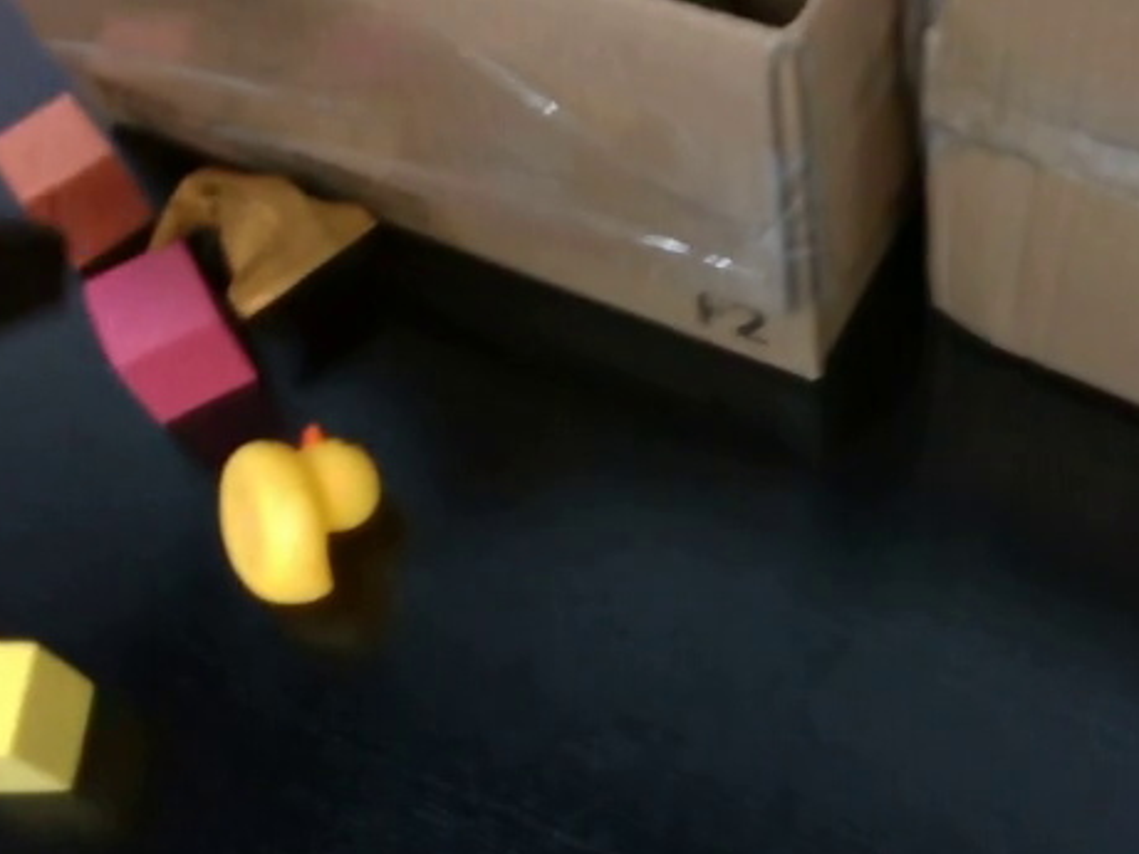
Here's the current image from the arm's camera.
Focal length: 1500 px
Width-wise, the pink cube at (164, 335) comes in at 0.038 metres.
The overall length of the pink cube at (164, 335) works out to 0.056 metres.
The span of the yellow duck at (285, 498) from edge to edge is 0.036 metres.
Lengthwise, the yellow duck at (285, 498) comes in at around 0.051 metres.
